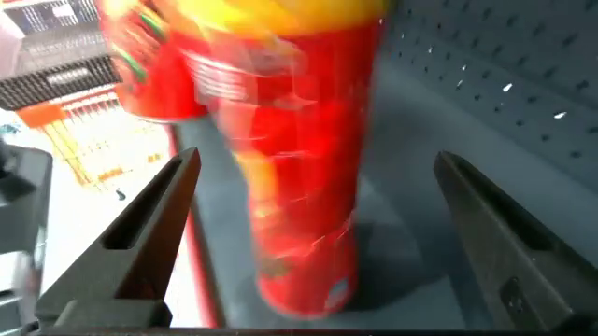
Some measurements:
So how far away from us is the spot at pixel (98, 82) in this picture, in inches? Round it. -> 26
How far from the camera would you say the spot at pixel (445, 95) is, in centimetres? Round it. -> 35
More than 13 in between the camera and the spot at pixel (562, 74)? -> No.
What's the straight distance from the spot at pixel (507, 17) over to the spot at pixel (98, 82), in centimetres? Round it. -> 73
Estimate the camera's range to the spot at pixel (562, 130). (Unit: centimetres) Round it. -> 25
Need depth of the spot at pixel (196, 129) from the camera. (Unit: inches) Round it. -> 13
